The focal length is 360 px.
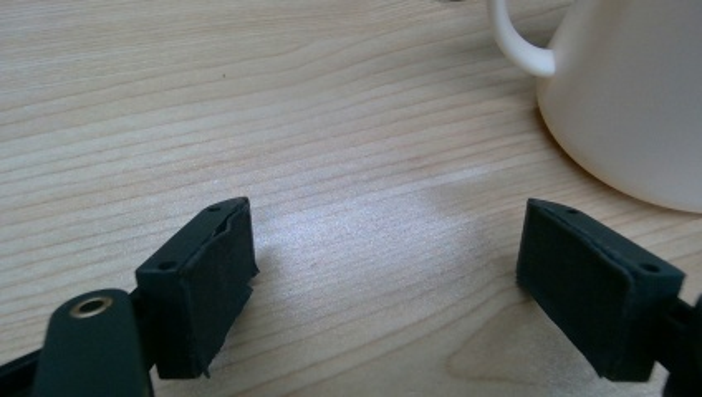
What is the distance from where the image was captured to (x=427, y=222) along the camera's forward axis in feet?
0.365

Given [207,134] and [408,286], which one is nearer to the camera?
[408,286]

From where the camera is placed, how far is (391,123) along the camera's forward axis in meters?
0.130

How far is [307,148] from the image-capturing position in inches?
4.91

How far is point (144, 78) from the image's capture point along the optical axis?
141mm

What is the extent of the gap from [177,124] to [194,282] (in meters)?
0.086

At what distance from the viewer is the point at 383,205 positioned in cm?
11.4

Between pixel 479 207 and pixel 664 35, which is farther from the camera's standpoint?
pixel 479 207

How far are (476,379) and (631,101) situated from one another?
84mm

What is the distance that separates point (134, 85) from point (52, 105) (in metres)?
0.030

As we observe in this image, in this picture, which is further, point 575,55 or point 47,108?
point 47,108

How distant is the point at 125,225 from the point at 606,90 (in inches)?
5.77

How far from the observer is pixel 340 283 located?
0.102 metres

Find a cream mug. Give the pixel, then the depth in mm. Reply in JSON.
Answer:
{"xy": [629, 100], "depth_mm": 95}

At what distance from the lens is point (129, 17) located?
16.0 cm

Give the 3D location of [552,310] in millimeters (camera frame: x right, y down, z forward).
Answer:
(44, 25, 79)

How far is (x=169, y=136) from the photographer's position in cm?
12.7

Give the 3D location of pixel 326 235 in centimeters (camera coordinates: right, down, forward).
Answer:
(-0.7, 1.1, 10.9)
